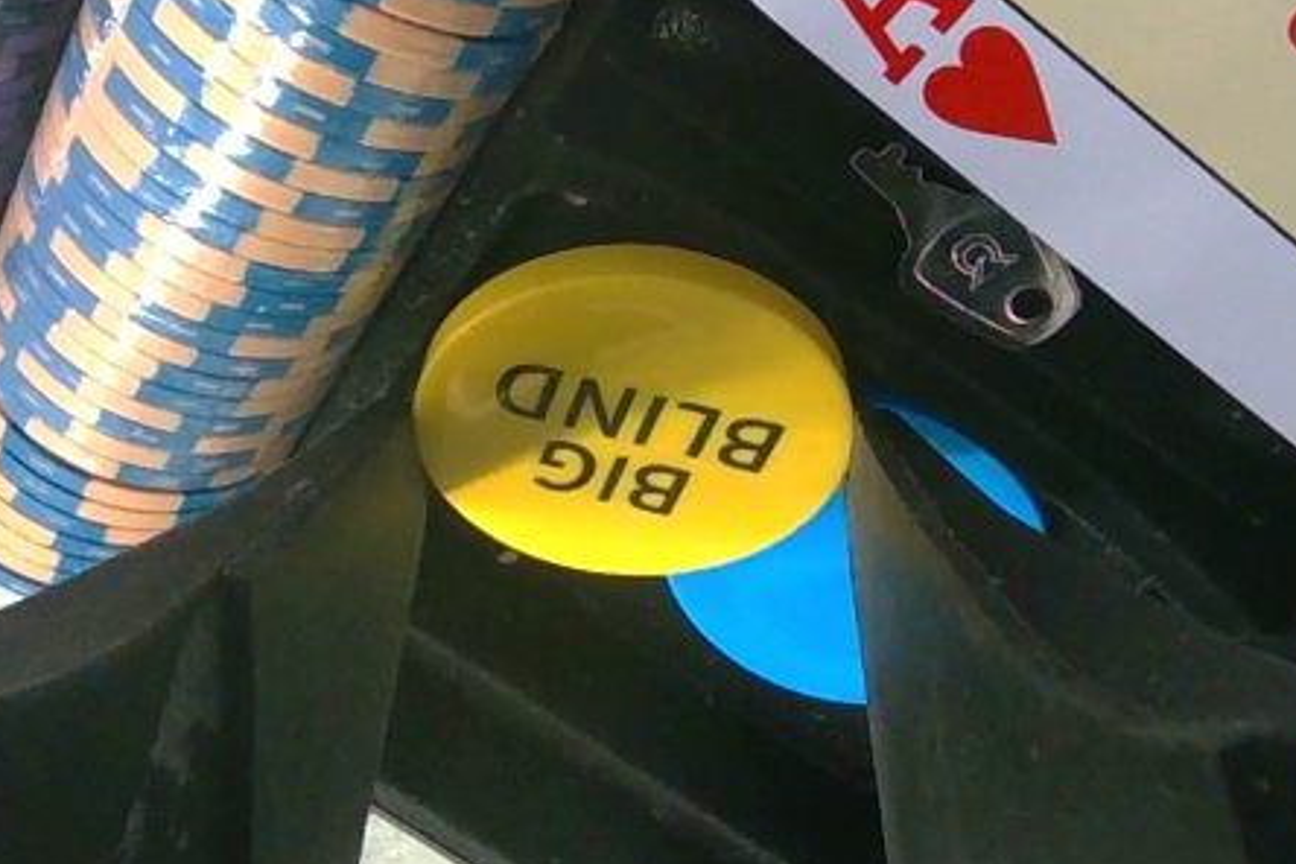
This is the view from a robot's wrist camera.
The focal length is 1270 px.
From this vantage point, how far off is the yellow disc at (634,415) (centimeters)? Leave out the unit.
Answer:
14.1
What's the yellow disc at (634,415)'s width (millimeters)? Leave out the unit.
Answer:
48
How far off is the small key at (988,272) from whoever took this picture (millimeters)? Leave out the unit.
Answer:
142
